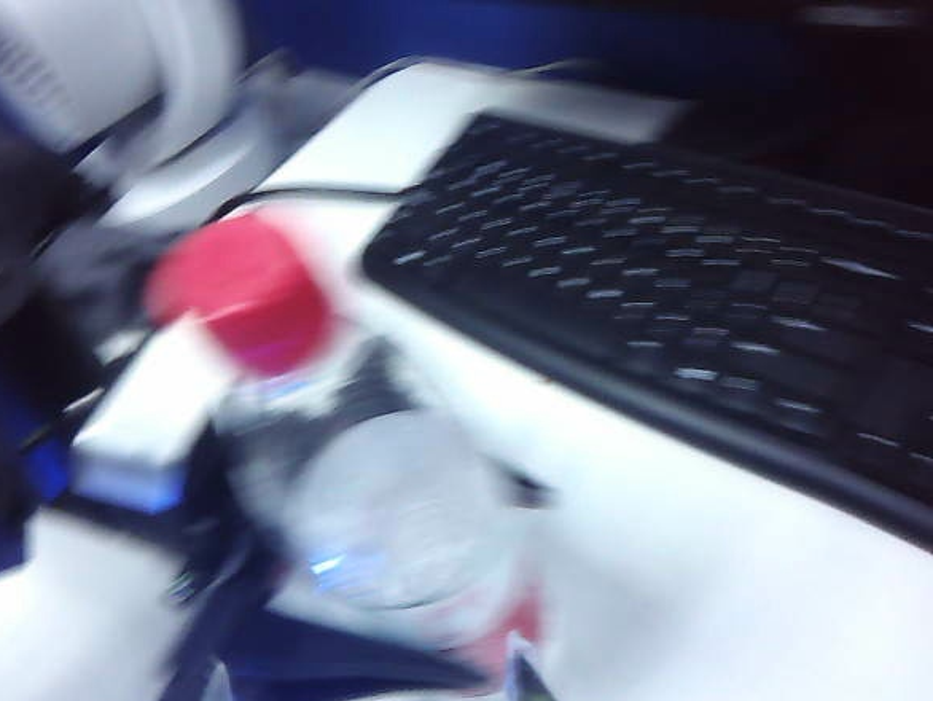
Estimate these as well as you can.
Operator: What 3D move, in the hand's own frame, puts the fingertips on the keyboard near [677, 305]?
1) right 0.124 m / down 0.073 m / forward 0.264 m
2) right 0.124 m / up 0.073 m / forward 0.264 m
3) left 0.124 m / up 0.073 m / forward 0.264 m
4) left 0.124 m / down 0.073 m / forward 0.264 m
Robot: 1
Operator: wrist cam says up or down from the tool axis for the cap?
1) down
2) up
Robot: 2
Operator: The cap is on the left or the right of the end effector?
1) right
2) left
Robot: 2
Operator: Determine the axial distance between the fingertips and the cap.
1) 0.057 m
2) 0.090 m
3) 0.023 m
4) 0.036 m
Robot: 1
